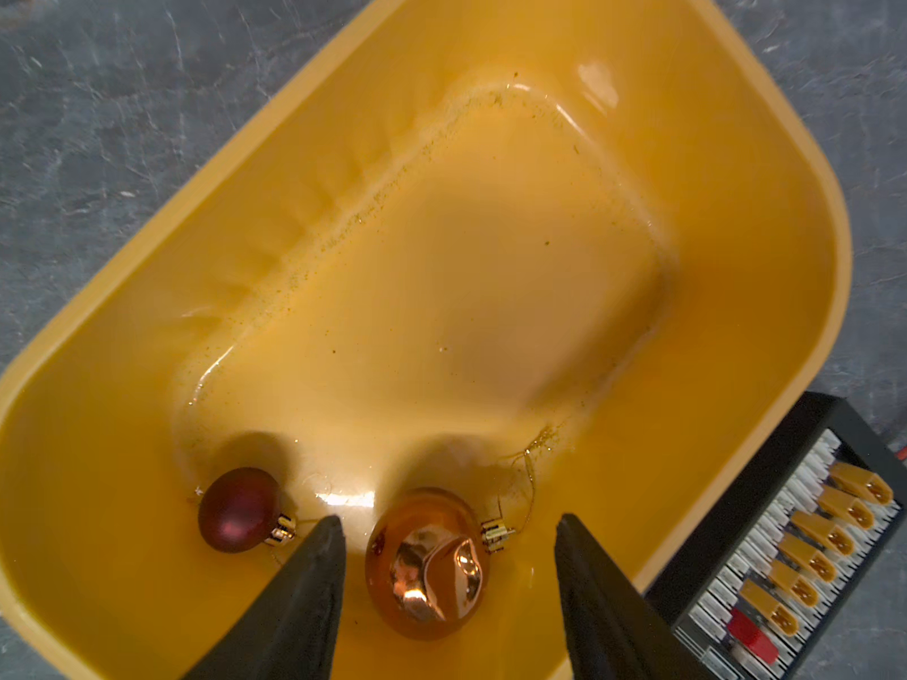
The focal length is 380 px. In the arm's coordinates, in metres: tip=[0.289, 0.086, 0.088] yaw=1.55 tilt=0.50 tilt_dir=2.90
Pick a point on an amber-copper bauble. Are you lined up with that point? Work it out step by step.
Amber-copper bauble: pixel (426, 568)
Where the gripper would land: (434, 454)
Error right in the picture ≈ -0.005 m
Error up in the picture ≈ -0.025 m
Picture right, in the arm's axes = (cos(yaw), sin(yaw)) = (cos(1.55), sin(1.55)) = (0.021, 1.000)
Picture up, in the arm's axes = (-sin(yaw), cos(yaw)) = (-1.000, 0.021)
Move = error right × picture right + error up × picture up = -0.005 × (0.021, 1.000) + (-0.025) × (-1.000, 0.021) = (0.025, -0.006) m
Goal = tip + move = (0.289, 0.086) + (0.025, -0.006) = (0.314, 0.080) m
Distance to move = √(0.025² + (-0.006)²) = 0.026 m
Lined up (within 0.02 m)? 0.026 ≥ 0.02, so no
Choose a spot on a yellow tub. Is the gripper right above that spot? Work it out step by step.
Yellow tub: pixel (520, 222)
Where the gripper would land: (434, 454)
Error right in the picture ≈ 0.038 m
Error up in the picture ≈ 0.099 m
Picture right, in the arm's axes = (cos(yaw), sin(yaw)) = (cos(1.55), sin(1.55)) = (0.021, 1.000)
Picture up, in the arm's axes = (-sin(yaw), cos(yaw)) = (-1.000, 0.021)
Move = error right × picture right + error up × picture up = 0.038 × (0.021, 1.000) + 0.099 × (-1.000, 0.021) = (-0.098, 0.040) m
Goal = tip + move = (0.289, 0.086) + (-0.098, 0.040) = (0.191, 0.126) m
Distance to move = √((-0.098)² + 0.040²) = 0.106 m
Lined up (within 0.02 m)? 0.106 ≥ 0.02, so no
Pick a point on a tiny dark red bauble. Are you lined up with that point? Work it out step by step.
Tiny dark red bauble: pixel (241, 501)
Where the gripper would land: (434, 454)
Error right in the picture ≈ -0.073 m
Error up in the picture ≈ -0.008 m
Picture right, in the arm's axes = (cos(yaw), sin(yaw)) = (cos(1.55), sin(1.55)) = (0.021, 1.000)
Picture up, in the arm's axes = (-sin(yaw), cos(yaw)) = (-1.000, 0.021)
Move = error right × picture right + error up × picture up = -0.073 × (0.021, 1.000) + (-0.008) × (-1.000, 0.021) = (0.006, -0.073) m
Goal = tip + move = (0.289, 0.086) + (0.006, -0.073) = (0.295, 0.013) m
Distance to move = √(0.006² + (-0.073)²) = 0.073 m
Lined up (within 0.02 m)? 0.073 ≥ 0.02, so no
